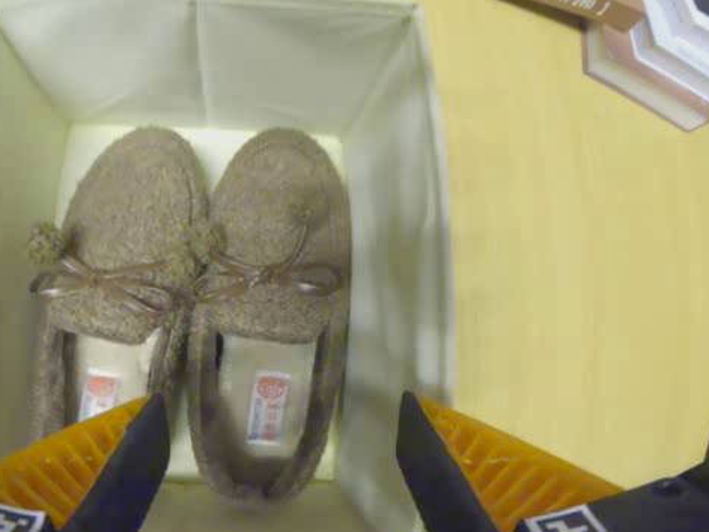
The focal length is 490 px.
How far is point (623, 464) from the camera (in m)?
0.322
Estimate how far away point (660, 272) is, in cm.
37.0
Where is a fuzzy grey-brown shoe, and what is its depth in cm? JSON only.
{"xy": [274, 306], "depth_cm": 24.1}
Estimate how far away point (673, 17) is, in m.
0.354
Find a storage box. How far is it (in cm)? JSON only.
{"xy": [74, 62], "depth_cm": 22.3}
